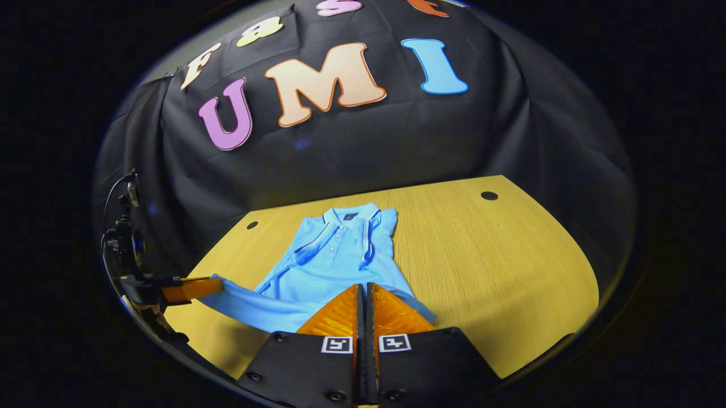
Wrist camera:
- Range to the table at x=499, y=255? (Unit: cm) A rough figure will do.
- 28 centimetres
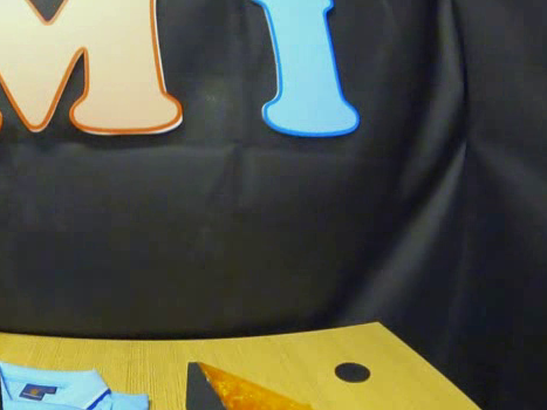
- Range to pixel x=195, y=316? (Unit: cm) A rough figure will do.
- 56 centimetres
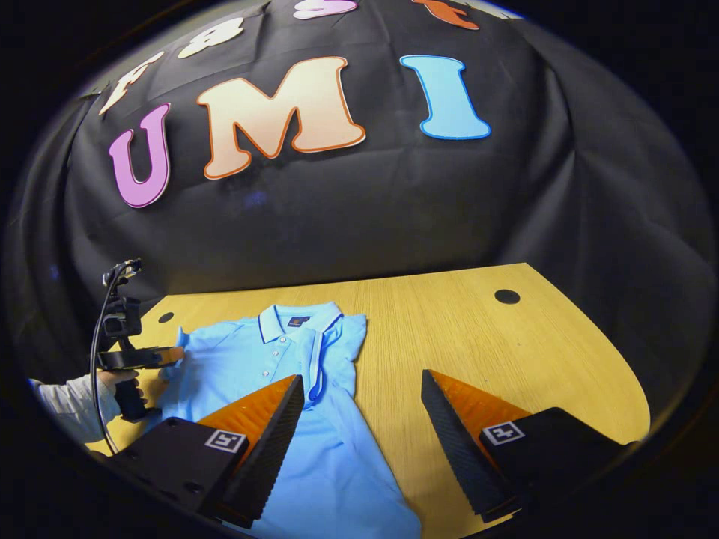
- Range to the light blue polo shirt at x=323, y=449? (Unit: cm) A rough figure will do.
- 20 centimetres
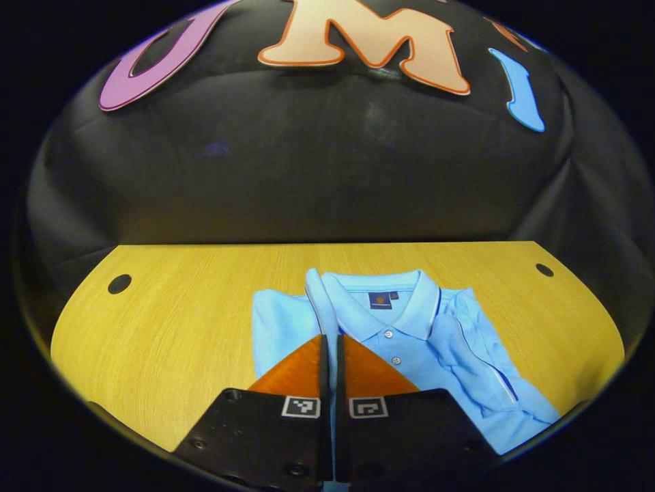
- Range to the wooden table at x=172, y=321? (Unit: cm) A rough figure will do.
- 19 centimetres
